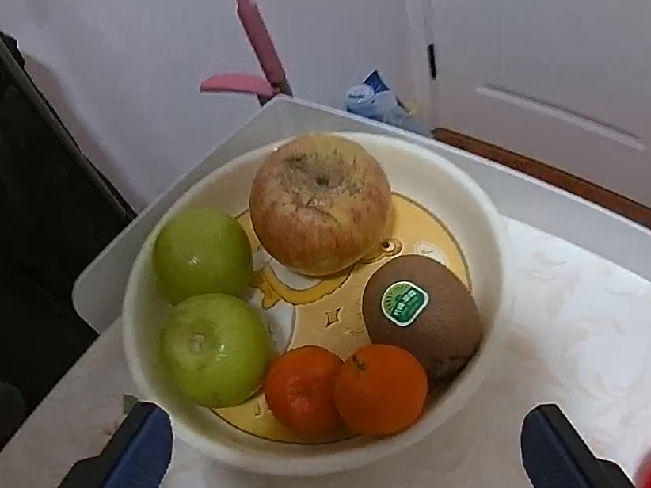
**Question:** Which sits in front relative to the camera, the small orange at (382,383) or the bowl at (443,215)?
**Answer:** The small orange

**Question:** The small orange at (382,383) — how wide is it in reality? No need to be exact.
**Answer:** 4 centimeters

